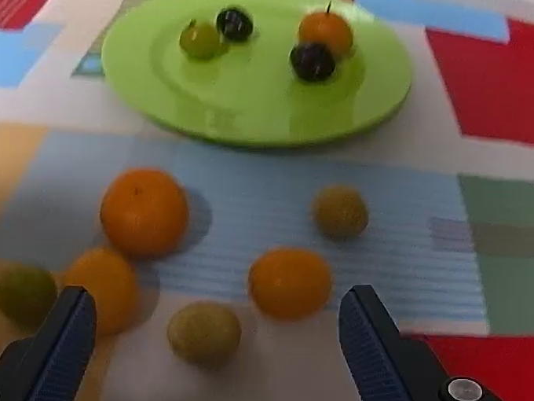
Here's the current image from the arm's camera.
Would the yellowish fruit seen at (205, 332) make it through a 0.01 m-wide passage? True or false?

False.

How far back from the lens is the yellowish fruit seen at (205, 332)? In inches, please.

Approximately 6.9 in.

